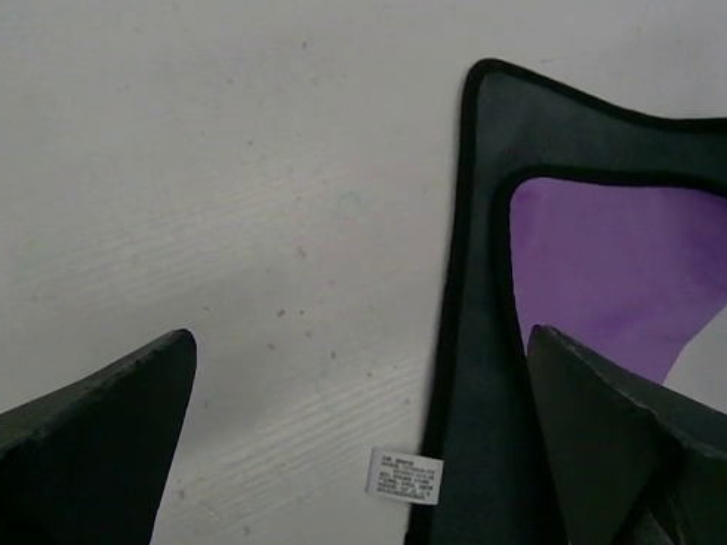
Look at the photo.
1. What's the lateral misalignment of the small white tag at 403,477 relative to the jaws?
right 1.3cm
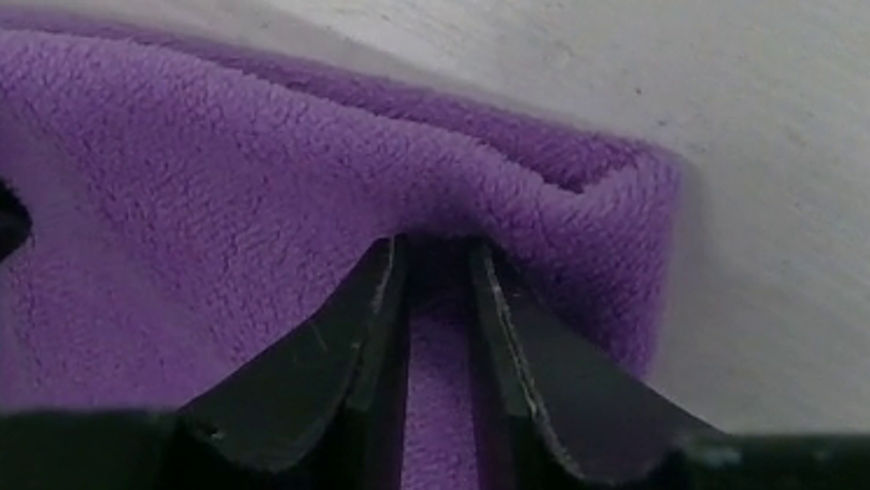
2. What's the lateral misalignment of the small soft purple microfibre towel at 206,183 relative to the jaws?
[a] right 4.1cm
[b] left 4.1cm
b
